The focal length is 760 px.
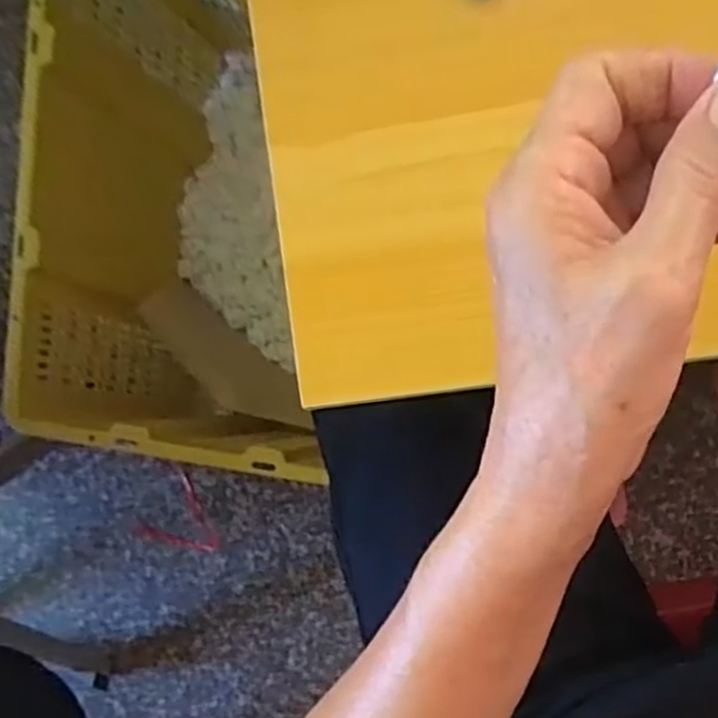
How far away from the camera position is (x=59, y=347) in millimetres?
784

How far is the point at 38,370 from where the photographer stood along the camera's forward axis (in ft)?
2.496

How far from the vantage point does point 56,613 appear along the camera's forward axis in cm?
96.8

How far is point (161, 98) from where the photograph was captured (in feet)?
2.888

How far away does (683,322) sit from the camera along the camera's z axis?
194mm

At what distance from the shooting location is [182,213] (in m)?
0.909

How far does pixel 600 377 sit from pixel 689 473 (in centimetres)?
66.3

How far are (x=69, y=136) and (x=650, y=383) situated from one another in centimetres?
68.2

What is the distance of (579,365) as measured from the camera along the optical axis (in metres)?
0.201

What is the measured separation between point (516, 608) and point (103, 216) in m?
0.670

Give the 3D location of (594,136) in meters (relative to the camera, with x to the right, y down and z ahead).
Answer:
(0.067, -0.059, 0.218)

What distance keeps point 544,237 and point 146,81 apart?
2.387ft

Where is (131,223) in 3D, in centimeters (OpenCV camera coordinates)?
(-20.1, -11.3, 84.8)

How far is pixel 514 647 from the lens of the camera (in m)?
0.240

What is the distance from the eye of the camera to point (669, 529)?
2.537 feet

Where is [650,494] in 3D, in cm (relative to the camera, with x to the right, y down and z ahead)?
(32.3, 14.9, 78.3)

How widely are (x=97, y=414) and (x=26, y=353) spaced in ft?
0.322
